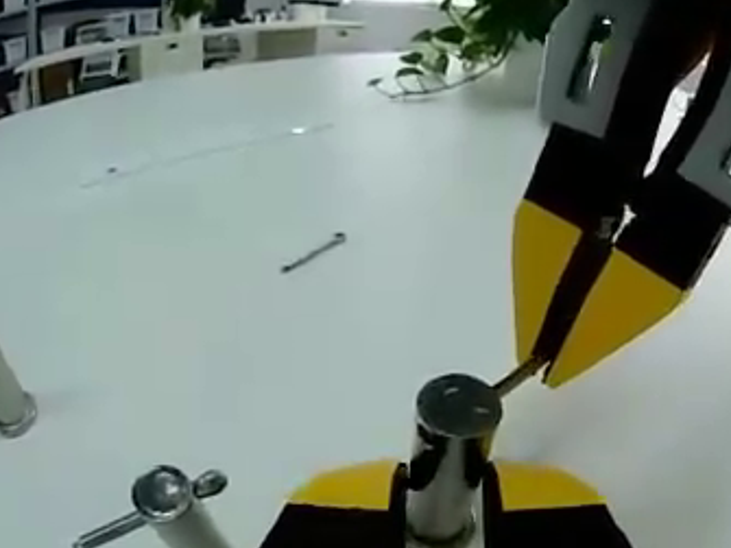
How far is the surface at (110, 527) from me, looking through this camera?
a: 2.4 centimeters b: 13.1 centimeters c: 4.3 centimeters d: 7.5 centimeters
d
What depth does the camera see the surface at (712, 199) at?
a: 7.9 centimeters b: 3.6 centimeters
a
From where this photo was taken, how far away is the surface at (330, 507)?
a: 3.6 centimeters b: 8.4 centimeters c: 5.5 centimeters d: 2.4 centimeters
b
